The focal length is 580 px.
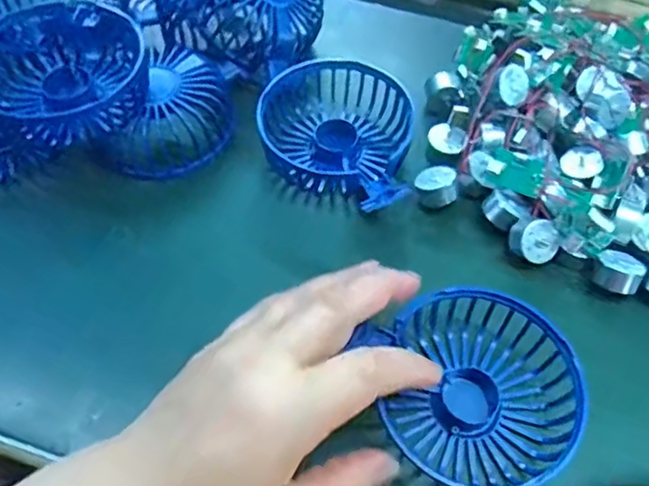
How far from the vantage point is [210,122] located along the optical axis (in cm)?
35.4

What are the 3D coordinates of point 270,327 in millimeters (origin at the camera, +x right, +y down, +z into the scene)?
(-21, 34, 232)

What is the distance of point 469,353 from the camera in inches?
11.21

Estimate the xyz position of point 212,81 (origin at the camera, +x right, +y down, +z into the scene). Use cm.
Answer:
(-6.8, -9.8, 35.4)

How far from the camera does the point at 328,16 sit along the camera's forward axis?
42.6 cm

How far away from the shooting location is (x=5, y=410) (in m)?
0.407

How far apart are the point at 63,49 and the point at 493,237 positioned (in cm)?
27.2

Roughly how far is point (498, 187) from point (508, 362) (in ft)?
0.318

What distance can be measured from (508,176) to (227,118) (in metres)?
0.172

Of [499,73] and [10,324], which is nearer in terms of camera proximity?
[499,73]

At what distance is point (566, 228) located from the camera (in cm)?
30.2

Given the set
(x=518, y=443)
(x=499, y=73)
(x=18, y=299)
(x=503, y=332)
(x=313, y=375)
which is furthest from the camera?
(x=18, y=299)

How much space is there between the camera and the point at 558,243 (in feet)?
0.997

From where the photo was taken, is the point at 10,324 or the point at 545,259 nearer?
the point at 545,259

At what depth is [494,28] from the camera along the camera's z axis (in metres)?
0.398

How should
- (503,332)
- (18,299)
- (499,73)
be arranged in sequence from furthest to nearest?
(18,299) → (499,73) → (503,332)

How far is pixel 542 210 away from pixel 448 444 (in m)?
0.133

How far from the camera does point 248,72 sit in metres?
0.377

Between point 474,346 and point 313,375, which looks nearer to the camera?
point 313,375

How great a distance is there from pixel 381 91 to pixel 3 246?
25.5cm

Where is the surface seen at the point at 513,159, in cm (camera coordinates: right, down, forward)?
(10.3, -4.6, 31.4)

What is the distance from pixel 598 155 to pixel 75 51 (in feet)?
1.017

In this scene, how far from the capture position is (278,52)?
1.202 feet
